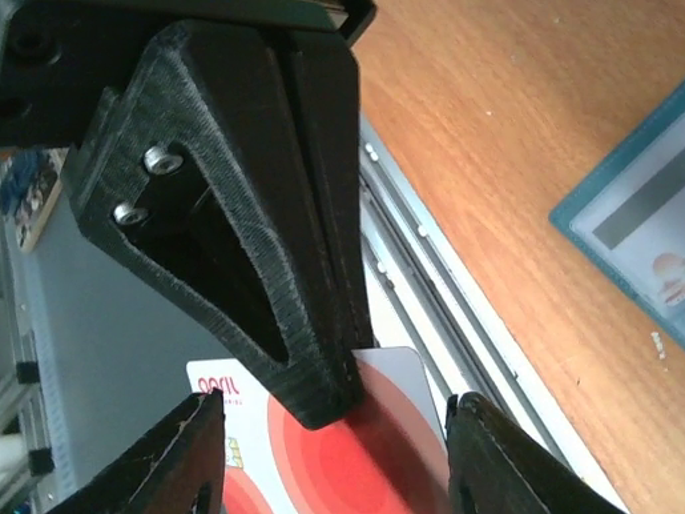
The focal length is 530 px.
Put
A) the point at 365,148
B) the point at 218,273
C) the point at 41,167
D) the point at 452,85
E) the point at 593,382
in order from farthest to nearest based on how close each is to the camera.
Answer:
the point at 41,167 → the point at 365,148 → the point at 452,85 → the point at 593,382 → the point at 218,273

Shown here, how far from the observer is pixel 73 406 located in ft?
1.946

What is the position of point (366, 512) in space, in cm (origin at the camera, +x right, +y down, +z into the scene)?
(0.5, 5.4, 11.3)

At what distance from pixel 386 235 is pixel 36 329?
556mm

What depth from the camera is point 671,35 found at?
0.823 feet

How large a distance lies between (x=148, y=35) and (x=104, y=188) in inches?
1.50

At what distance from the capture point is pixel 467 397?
0.287 ft

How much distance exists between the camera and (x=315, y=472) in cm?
12.2

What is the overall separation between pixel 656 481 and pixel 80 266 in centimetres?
59.7

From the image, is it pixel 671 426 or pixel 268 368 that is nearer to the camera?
pixel 268 368

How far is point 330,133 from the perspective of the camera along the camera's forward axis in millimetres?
108

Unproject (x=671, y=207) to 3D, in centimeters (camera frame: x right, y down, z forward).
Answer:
(14.8, -2.3, 23.6)

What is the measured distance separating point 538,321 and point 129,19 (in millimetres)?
252

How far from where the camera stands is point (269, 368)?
111 millimetres

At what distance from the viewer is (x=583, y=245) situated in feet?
0.853

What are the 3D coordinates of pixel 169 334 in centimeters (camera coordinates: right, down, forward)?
(-16.1, 7.2, 48.6)

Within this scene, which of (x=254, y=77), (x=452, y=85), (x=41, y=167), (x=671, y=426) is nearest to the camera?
(x=254, y=77)

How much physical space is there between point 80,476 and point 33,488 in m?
0.101

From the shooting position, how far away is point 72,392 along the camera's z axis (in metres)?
0.599

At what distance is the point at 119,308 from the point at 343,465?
1.629 ft

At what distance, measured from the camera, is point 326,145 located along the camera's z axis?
0.106 meters

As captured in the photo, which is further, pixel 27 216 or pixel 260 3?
pixel 27 216

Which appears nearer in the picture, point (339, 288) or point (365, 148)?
point (339, 288)
